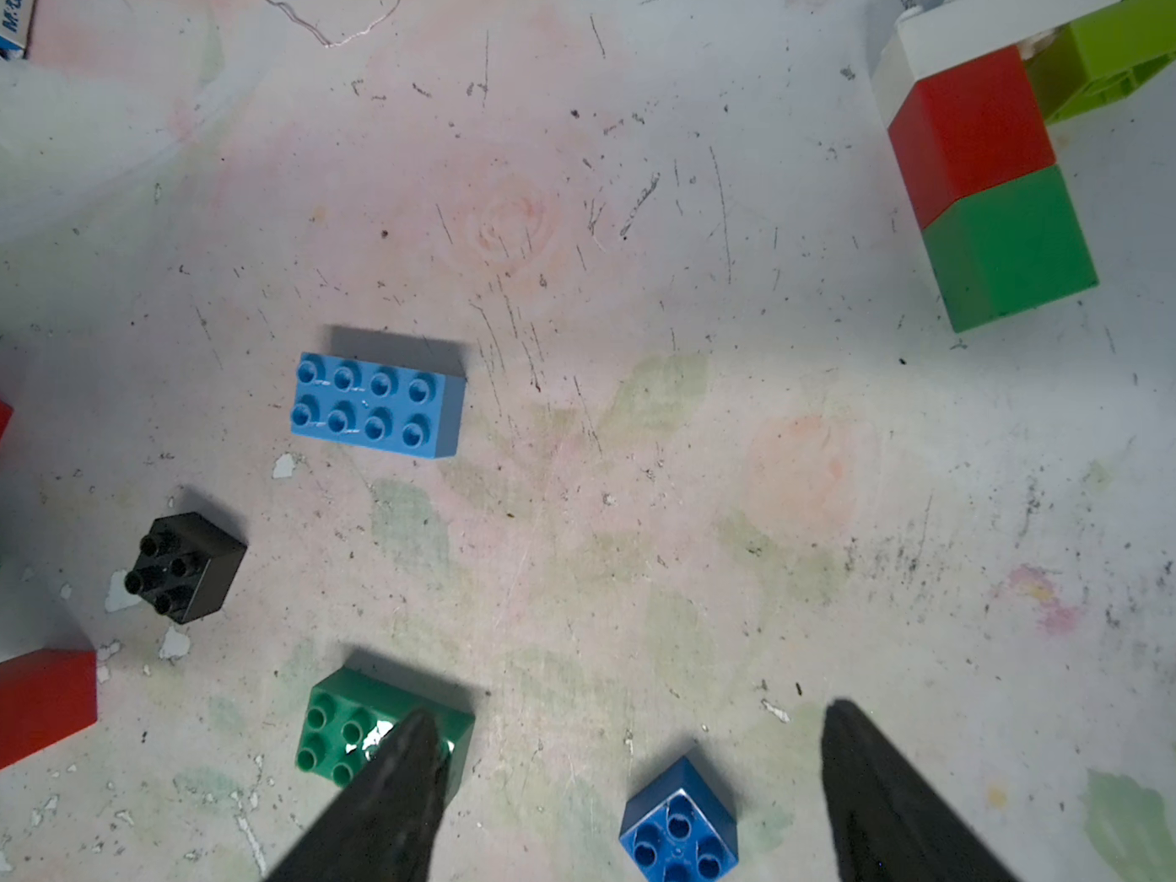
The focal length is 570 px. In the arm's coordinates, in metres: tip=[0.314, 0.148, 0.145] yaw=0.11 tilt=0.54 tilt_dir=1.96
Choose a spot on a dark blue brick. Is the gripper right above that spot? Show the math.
Dark blue brick: pixel (676, 829)
Spot straight below the gripper: (676, 557)
Offset right in the picture ≈ 0.001 m
Offset up in the picture ≈ -0.088 m
Picture right, in the arm's axes = (cos(yaw), sin(yaw)) = (cos(0.11), sin(0.11)) = (0.994, 0.110)
Picture up, in the arm's axes = (-sin(yaw), cos(yaw)) = (-0.110, 0.994)
Move = offset right × picture right + offset up × picture up = 0.001 × (0.994, 0.110) + (-0.088) × (-0.110, 0.994) = (0.011, -0.087) m
Target = tip + move = (0.314, 0.148) + (0.011, -0.087) = (0.325, 0.061) m
Distance to move = √(0.011² + (-0.087)²) = 0.088 m
Lined up (within 0.02 m)? 0.088 ≥ 0.02, so no
